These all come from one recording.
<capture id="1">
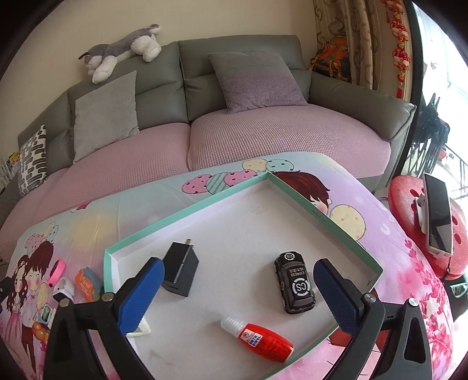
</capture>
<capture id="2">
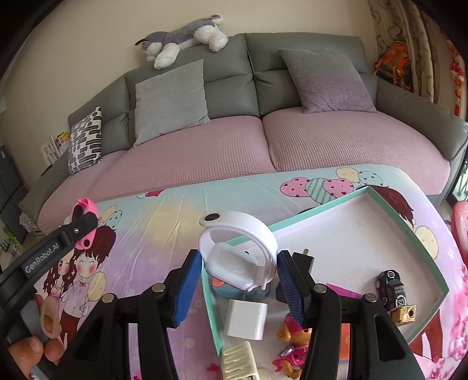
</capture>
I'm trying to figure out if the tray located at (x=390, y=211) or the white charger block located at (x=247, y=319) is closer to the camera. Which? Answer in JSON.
{"value": "white charger block"}
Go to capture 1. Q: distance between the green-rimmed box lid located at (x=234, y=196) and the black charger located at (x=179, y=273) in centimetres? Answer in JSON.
{"value_cm": 15.0}
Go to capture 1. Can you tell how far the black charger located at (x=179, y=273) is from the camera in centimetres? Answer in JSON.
{"value_cm": 16.9}
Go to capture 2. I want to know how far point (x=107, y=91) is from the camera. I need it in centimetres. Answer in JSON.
{"value_cm": 79.3}
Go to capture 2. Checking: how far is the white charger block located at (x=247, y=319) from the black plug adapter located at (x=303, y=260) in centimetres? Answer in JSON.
{"value_cm": 8.7}
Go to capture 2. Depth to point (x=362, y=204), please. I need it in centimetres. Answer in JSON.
{"value_cm": 25.4}
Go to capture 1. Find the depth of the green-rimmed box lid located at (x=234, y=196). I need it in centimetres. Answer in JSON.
{"value_cm": 28.1}
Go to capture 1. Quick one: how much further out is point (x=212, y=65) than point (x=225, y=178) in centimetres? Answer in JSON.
{"value_cm": 34.9}
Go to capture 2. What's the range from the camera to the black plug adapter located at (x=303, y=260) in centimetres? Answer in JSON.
{"value_cm": 18.3}
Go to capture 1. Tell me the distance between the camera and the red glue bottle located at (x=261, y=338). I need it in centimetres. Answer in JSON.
{"value_cm": 13.0}
